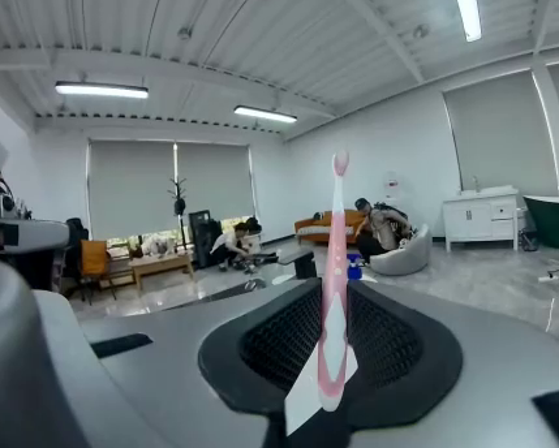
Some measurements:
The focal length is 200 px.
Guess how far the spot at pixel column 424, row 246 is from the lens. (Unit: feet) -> 6.1
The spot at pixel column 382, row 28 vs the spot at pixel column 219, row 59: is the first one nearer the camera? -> Yes.
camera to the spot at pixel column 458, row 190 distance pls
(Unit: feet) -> 7.1
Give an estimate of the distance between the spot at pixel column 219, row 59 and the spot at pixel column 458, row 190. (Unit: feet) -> 12.7
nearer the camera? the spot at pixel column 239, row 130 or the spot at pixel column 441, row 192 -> spot at pixel column 441, row 192
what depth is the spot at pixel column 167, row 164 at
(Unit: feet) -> 12.9
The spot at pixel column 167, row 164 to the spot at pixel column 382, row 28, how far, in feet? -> 14.3
